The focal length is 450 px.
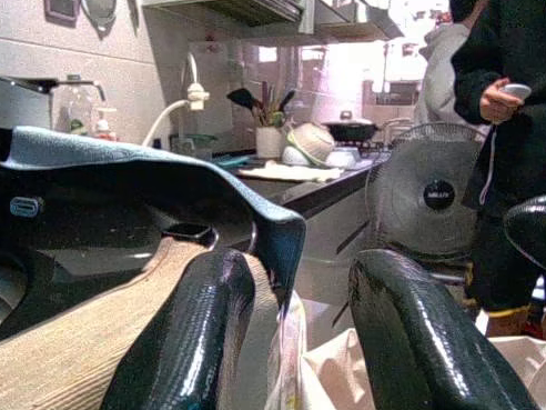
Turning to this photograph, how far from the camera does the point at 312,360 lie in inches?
21.14

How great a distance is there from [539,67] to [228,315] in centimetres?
111.8

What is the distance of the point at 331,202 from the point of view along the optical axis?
1140mm

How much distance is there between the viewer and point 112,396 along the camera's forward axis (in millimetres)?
61

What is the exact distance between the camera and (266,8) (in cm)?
130.0

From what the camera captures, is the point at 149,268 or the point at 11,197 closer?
the point at 149,268

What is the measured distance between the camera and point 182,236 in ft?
0.975

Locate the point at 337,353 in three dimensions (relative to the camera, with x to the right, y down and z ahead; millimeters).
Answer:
(84, 194, 577)

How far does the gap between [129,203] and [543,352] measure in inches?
20.61

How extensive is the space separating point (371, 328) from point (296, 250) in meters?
0.255

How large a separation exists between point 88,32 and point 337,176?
28.17 inches

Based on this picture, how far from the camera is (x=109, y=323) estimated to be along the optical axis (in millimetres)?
183

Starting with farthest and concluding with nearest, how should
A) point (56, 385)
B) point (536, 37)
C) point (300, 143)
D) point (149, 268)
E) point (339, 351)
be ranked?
point (300, 143), point (536, 37), point (339, 351), point (149, 268), point (56, 385)

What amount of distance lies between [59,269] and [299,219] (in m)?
0.163

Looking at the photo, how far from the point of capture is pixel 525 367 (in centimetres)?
55.7

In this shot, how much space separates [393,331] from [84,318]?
16.1 cm

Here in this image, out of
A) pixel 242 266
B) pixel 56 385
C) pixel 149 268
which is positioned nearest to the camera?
pixel 242 266

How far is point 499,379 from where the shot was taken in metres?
0.059

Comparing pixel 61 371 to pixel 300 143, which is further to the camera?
pixel 300 143

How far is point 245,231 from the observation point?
31.0 centimetres

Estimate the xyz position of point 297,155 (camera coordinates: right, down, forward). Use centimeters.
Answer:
(8.2, -16.0, 149.5)

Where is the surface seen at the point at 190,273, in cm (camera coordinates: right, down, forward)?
(-1.6, 1.3, 8.4)

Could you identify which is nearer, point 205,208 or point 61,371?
point 61,371
